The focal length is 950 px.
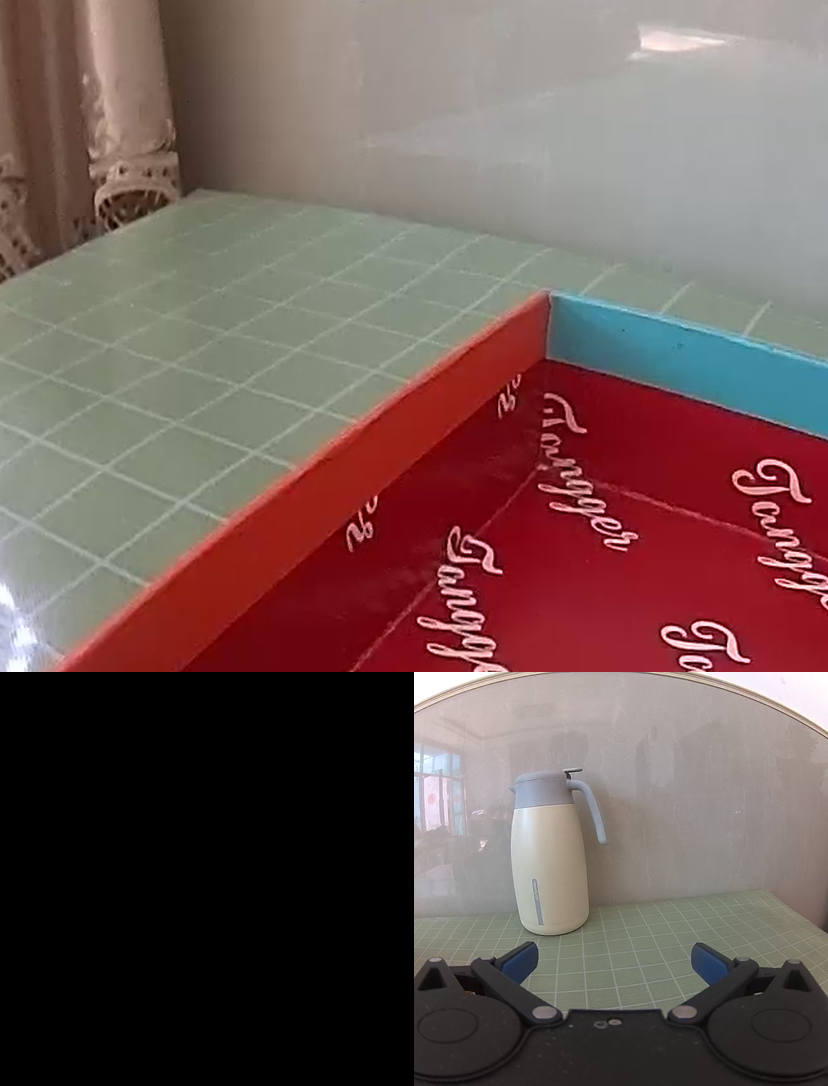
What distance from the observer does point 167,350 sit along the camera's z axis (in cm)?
38.3

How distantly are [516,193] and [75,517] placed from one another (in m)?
0.331

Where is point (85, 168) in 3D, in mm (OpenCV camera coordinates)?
(-221, -121, 620)

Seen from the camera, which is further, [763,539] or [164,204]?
[164,204]

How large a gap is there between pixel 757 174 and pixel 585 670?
1.040 feet

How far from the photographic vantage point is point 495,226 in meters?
0.547

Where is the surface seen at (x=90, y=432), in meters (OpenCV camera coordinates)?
(-0.114, 0.031, 0.323)

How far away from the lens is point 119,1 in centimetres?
56.7

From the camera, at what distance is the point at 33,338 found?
15.85 inches

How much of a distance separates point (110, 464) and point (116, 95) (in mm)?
359

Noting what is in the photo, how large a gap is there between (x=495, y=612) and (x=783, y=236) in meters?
0.303

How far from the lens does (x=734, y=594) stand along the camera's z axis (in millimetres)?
237

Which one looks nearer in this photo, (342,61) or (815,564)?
(815,564)

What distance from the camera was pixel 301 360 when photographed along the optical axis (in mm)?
370

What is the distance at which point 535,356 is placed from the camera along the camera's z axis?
273mm

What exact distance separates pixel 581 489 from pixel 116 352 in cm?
20.4

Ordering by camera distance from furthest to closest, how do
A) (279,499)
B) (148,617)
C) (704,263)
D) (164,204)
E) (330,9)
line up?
(164,204) > (330,9) > (704,263) > (279,499) > (148,617)

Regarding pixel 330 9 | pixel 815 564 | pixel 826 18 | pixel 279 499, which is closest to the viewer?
pixel 279 499

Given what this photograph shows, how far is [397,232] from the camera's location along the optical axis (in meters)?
0.508

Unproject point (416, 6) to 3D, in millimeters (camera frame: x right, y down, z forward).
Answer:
(0, -192, 527)

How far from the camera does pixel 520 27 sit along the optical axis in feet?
1.635

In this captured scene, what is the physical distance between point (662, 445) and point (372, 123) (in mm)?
355
